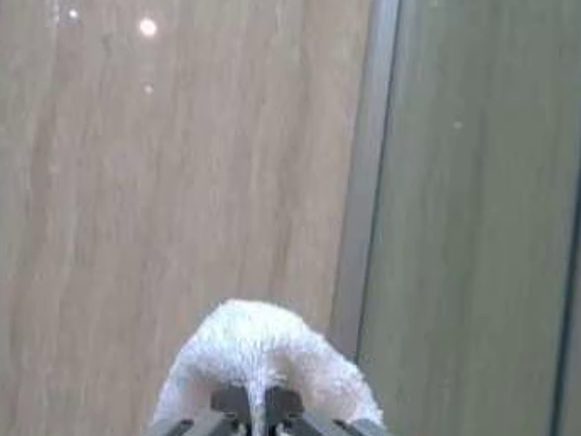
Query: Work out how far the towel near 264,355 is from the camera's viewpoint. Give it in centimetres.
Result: approx. 19.1 centimetres
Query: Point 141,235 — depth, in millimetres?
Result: approx. 679 millimetres
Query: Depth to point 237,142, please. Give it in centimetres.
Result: approx. 71.4 centimetres
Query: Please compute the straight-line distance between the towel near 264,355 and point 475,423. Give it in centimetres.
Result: approx. 32.9 centimetres
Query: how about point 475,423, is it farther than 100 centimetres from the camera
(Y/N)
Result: N
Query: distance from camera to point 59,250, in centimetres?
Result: approx. 65.4 centimetres
